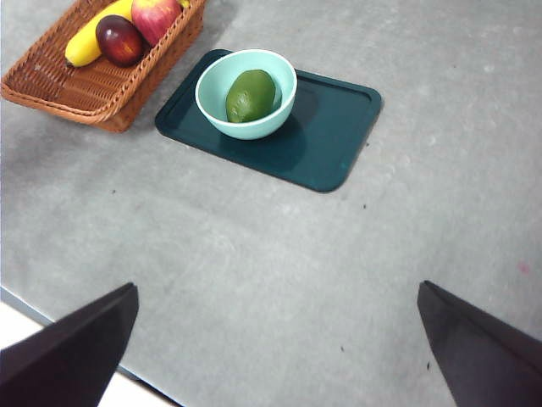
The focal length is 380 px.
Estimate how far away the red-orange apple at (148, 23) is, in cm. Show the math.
True size: about 5.6 cm
Endpoints: (133, 23), (173, 23)
Size in the image = 173 - 133 = 40 px
Depth = focal length * true size / size in the image = 380 * 5.6 / 40 = 53.2 cm
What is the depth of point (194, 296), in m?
0.39
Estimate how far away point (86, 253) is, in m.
0.43
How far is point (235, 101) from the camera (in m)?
0.44
